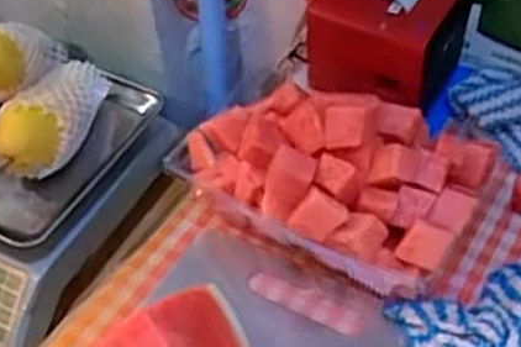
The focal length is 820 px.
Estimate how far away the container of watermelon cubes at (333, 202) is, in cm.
69.4
